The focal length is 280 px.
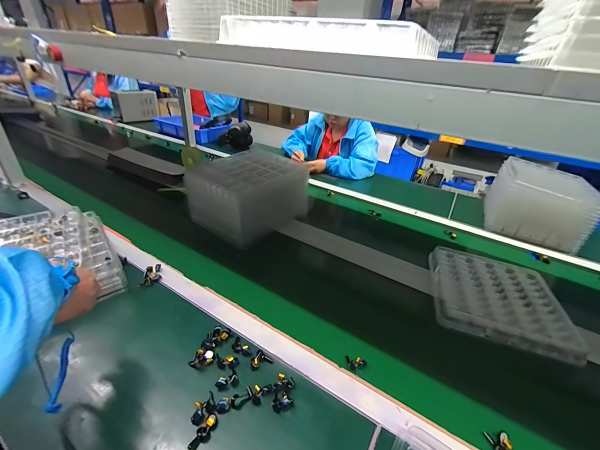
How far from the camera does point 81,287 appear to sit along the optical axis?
1.167 ft

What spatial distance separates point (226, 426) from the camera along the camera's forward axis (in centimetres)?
39.9

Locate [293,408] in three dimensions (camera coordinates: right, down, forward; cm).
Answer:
(-1.0, 28.0, 42.1)

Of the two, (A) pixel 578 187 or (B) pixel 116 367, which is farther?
(A) pixel 578 187

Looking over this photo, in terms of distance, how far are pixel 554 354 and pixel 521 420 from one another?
0.837 ft

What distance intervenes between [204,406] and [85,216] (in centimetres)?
50.6

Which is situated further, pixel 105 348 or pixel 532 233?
pixel 532 233

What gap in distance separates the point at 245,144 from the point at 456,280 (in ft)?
3.775

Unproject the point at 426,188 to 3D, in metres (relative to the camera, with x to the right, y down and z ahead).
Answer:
(0.696, -0.201, 1.519)

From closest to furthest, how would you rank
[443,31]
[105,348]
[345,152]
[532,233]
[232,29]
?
1. [232,29]
2. [105,348]
3. [532,233]
4. [345,152]
5. [443,31]

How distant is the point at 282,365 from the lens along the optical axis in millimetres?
476

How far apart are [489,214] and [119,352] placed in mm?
1127

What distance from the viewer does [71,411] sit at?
1.301 feet

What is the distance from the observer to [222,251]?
2.558ft

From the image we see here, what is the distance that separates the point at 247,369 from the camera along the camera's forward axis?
0.468 metres

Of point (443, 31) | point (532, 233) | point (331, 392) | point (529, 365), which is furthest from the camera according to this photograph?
point (443, 31)

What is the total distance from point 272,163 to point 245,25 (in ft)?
1.645

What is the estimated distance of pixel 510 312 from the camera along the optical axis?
590mm

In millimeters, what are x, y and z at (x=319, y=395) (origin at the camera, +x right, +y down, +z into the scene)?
(30, 269, 437)

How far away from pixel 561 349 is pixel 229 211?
75.5 centimetres

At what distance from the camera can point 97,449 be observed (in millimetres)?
392

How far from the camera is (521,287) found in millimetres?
660

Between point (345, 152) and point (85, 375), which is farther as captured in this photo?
point (345, 152)
